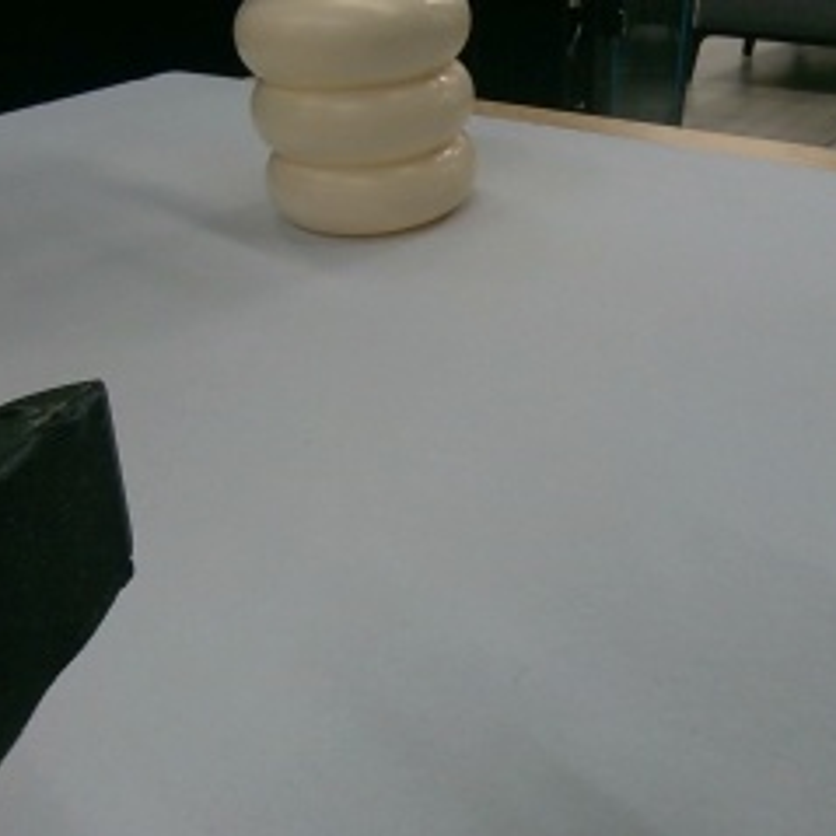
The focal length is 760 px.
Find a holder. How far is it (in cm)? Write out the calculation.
Pixel: (355, 110)
Opposite edges: (253, 118), (466, 118)
Size in the image = 466 − 253 = 213 px
Physical size ≈ 9.5 cm
Distance = focal length × physical size / size in the image = 760 × 9.5 / 213 = 33.9 cm
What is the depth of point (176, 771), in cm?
14.7
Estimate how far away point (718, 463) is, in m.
0.209
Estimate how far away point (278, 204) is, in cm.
36.6
